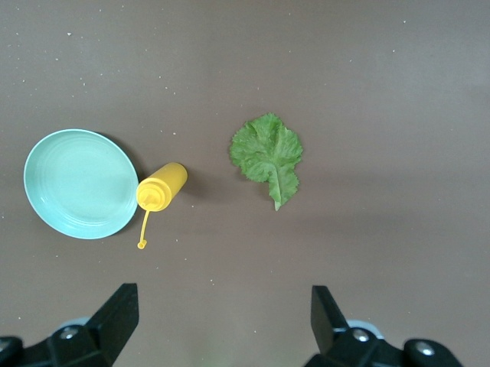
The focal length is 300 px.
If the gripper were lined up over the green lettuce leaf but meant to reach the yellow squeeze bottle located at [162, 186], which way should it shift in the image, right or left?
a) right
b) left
b) left
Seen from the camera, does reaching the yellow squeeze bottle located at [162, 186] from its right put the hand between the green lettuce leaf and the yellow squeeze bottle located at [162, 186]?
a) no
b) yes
b) yes
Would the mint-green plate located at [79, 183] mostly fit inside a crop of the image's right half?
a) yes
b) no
b) no
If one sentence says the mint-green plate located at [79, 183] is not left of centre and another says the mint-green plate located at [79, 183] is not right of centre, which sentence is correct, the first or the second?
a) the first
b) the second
b) the second
